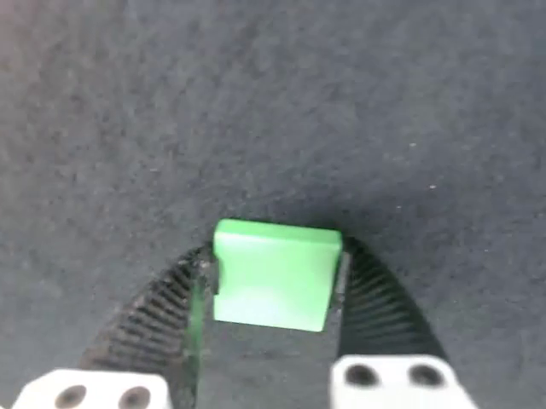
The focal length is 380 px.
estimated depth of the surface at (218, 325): 14 cm
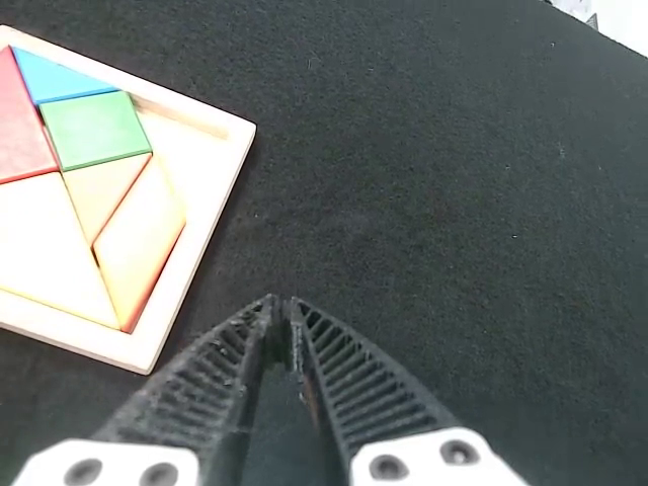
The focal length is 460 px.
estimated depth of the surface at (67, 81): 20 cm
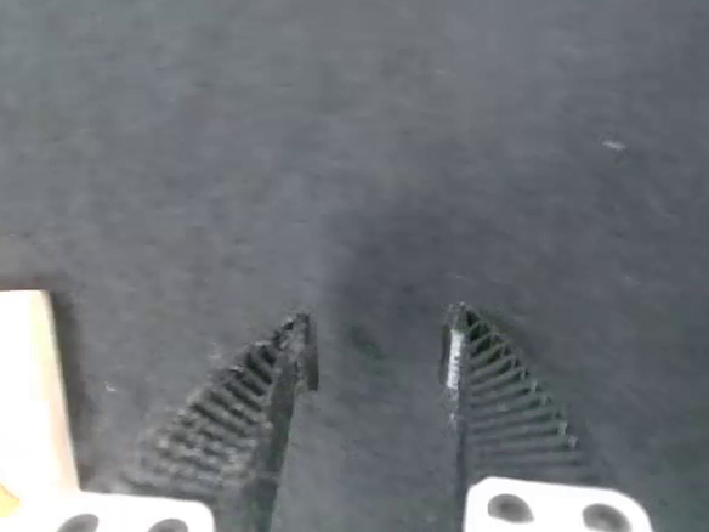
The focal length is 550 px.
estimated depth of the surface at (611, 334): 13 cm
